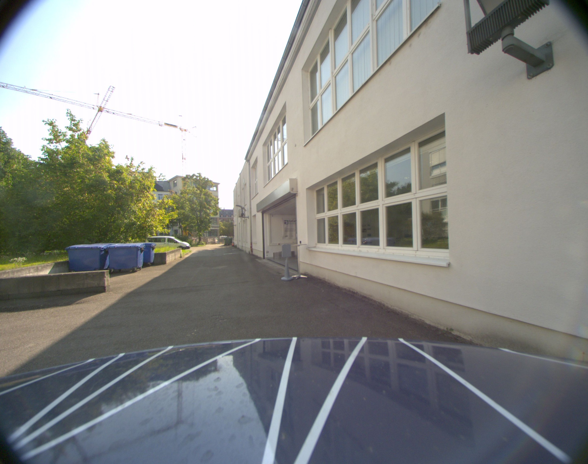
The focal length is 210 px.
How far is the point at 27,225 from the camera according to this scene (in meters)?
11.4

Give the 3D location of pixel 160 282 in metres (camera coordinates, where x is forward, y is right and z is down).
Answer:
(7.98, -5.21, 1.86)

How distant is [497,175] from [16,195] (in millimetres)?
19795

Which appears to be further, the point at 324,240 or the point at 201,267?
the point at 201,267

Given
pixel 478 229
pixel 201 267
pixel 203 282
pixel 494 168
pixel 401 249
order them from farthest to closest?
1. pixel 201 267
2. pixel 401 249
3. pixel 203 282
4. pixel 478 229
5. pixel 494 168

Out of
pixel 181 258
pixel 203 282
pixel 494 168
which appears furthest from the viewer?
pixel 181 258

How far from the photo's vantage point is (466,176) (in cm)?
257

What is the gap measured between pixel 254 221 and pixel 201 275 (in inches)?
363

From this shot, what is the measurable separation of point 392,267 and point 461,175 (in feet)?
5.69

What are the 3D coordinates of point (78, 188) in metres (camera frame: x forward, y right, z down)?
(11.43, -12.02, -2.54)

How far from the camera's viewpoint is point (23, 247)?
1064 cm

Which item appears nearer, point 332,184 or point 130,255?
point 332,184

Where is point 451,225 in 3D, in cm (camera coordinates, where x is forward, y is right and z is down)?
(276, 209, -11)

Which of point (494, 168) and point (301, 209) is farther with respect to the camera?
point (301, 209)

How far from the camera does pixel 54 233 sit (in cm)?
1121

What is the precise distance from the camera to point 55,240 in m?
11.5

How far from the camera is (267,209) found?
1133 cm

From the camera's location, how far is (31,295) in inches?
198

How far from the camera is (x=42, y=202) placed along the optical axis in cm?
1139

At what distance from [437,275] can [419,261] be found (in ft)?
2.25

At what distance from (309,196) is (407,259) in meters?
4.27

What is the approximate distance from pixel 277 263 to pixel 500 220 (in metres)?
12.5

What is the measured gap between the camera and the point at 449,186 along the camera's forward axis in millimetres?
2736
